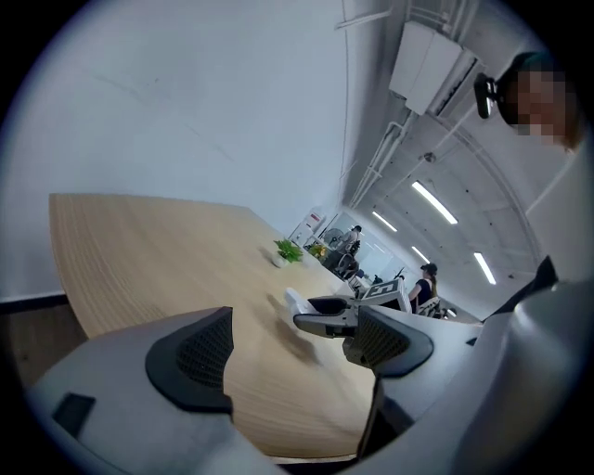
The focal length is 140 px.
What's the depth to the point at (364,188) in inches? Number only. 159.2
What distance is the point at (211,180) from the camera at in inches? Number only. 25.9
The point at (232,157) and the point at (172,227): which one is nearer to the camera? point at (172,227)
Which is the far one, the point at (244,216) or the point at (376,119)? point at (376,119)
For this image, determine the depth of the point at (305,215). Give it in inches. Number only. 109.5
